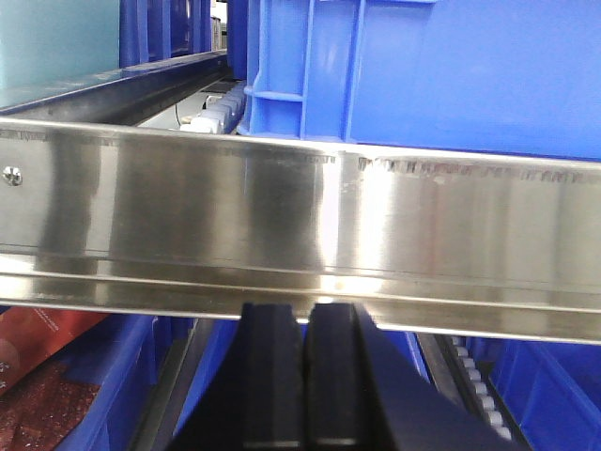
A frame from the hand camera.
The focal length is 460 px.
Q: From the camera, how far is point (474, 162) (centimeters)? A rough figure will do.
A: That's 22 cm.
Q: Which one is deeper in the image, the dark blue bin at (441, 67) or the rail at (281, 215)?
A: The dark blue bin sits farther back.
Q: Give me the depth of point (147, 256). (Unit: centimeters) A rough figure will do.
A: Its depth is about 24 cm.
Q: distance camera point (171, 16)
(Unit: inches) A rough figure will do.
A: Looks like 27 in.
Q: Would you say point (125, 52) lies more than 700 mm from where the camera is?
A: No
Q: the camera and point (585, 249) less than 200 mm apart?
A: No
